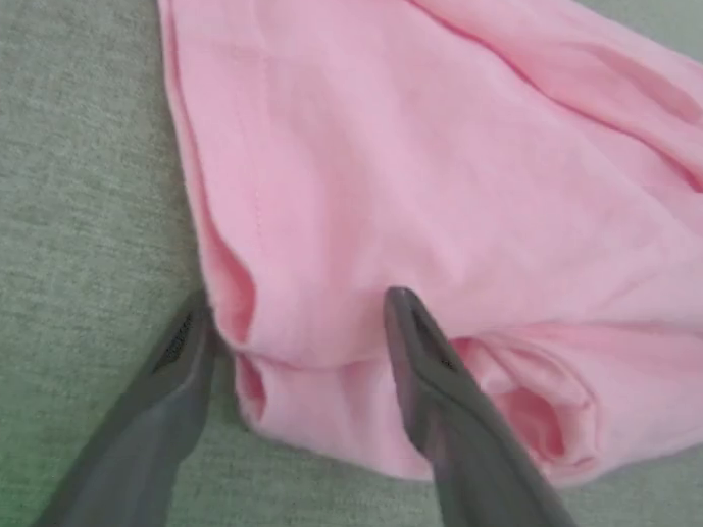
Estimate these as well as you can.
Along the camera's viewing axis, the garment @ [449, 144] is 0.129m out.
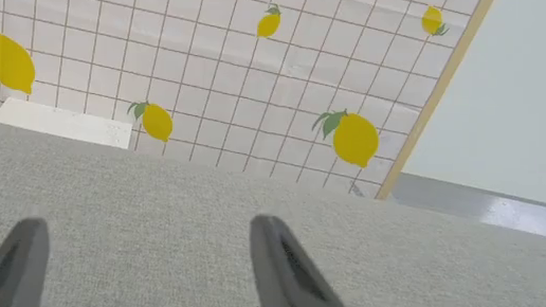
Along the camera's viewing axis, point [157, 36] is 0.800m out.
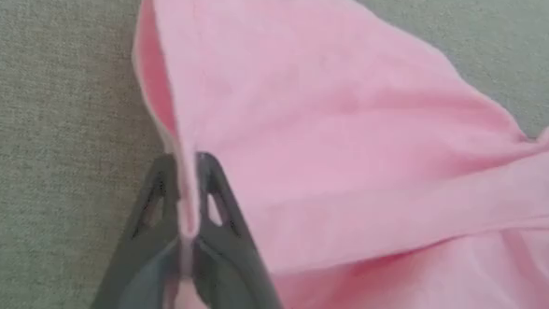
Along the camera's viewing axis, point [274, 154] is 0.156m out.
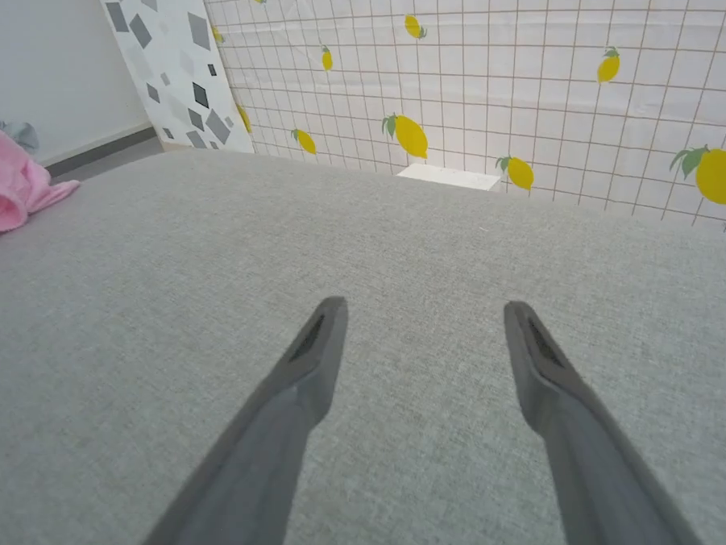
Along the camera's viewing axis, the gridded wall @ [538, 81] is 0.659m out.
